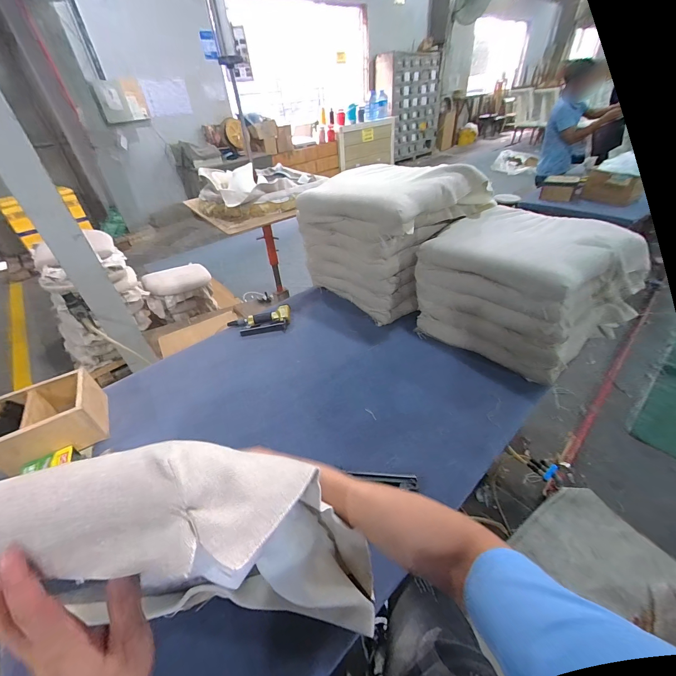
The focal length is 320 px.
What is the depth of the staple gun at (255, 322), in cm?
125.5
